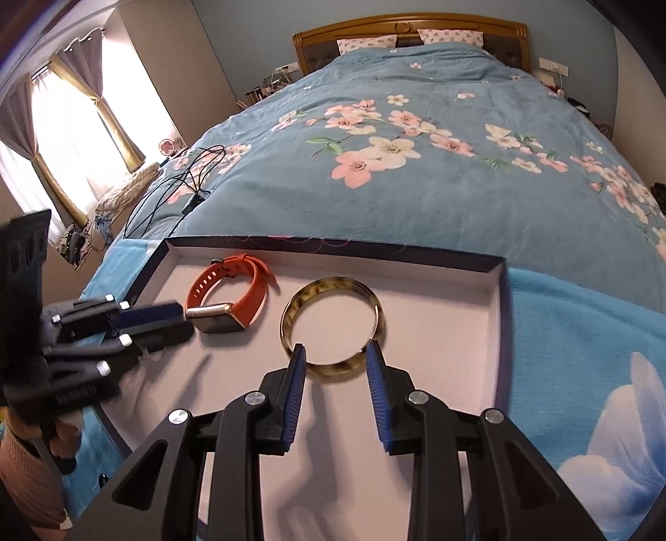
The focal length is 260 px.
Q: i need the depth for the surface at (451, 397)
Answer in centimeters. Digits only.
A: 11.2
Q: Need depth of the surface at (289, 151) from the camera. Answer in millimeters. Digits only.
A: 406
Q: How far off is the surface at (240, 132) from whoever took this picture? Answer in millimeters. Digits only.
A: 819
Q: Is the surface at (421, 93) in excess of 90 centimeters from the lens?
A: No.
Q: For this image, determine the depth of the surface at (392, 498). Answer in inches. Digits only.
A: 3.5
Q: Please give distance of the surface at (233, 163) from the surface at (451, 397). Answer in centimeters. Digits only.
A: 77.5
